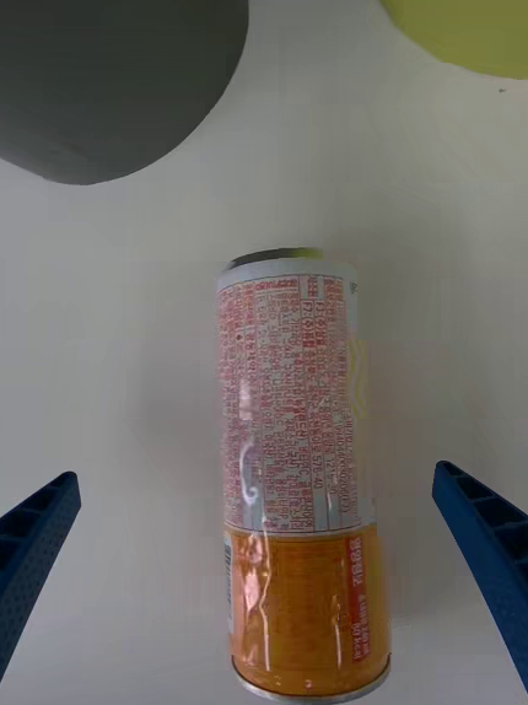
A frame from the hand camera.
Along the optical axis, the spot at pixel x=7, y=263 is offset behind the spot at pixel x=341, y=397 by 9.9 centimetres.
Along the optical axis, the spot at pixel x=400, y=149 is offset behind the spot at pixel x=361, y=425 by 4.2 centimetres.
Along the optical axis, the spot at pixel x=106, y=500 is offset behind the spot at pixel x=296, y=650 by 8.0 centimetres.
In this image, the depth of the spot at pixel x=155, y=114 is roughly 20.0 centimetres.
